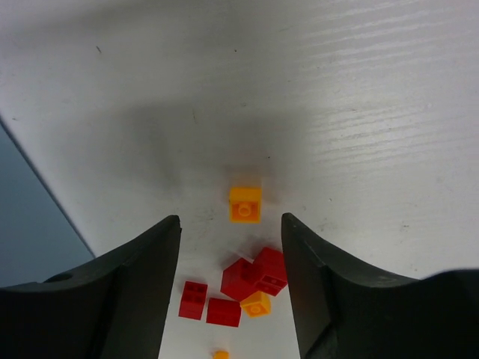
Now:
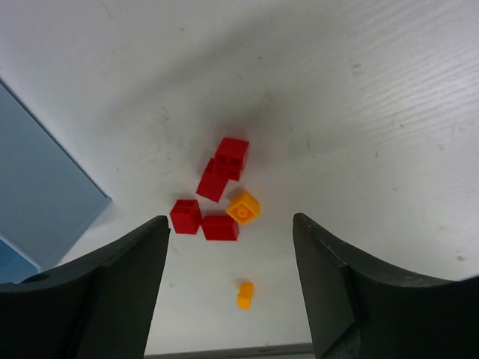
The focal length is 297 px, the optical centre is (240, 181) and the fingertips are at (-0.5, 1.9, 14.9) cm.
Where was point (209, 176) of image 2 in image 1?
[238, 279]
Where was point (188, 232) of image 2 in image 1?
[192, 317]
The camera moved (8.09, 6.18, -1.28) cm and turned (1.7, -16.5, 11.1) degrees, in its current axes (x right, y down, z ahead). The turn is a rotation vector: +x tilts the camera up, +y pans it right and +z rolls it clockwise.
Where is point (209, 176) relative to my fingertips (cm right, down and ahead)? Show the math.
In image 1: (238, 279)
Lens distortion: small
Corrected for the turn = (238, 279) rotated by (-1.7, 16.5, -11.1) degrees = (347, 284)
Parallax in x = 347 - 209 = 138 px
Pixels from centre = 347 - 240 = 107 px
Depth = (focal length · move right - pixels from centre · move ahead) / parallax = (297 · 8.09 - 107 · (-1.28)) / 138 = (2402.73 - (-136.96)) / 138 = 2539.69 / 138 = 18.4 cm
Right of the camera = (x - centre x) · depth / focal length = (209 - 240) · 18.4 / 297 = -1.9 cm
Down from the camera = (y - centre y) · depth / focal length = (176 - 181) · 18.4 / 297 = -0.3 cm
From the fingertips = (right, down, depth) - fingertips = (-1.9, -0.3, 18.4) - (-0.5, 1.9, 14.9) = (-1.4, -2.2, 3.5) cm
If I closed now, would that point be between the fingertips? no
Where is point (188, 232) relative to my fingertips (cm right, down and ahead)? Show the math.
In image 1: (192, 317)
Lens distortion: small
Corrected for the turn = (192, 317) rotated by (-1.7, 16.5, -11.1) degrees = (306, 327)
Parallax in x = 306 - 188 = 118 px
Pixels from centre = 306 - 240 = 66 px
Depth = (focal length · move right - pixels from centre · move ahead) / parallax = (297 · 8.09 - 66 · (-1.28)) / 118 = (2402.73 - (-84.48)) / 118 = 2487.21 / 118 = 21.1 cm
Right of the camera = (x - centre x) · depth / focal length = (188 - 240) · 21.1 / 297 = -3.7 cm
Down from the camera = (y - centre y) · depth / focal length = (232 - 181) · 21.1 / 297 = 3.6 cm
From the fingertips = (right, down, depth) - fingertips = (-3.7, 3.6, 21.1) - (-0.5, 1.9, 14.9) = (-3.2, 1.7, 6.2) cm
If I closed now, would that point be between the fingertips? no
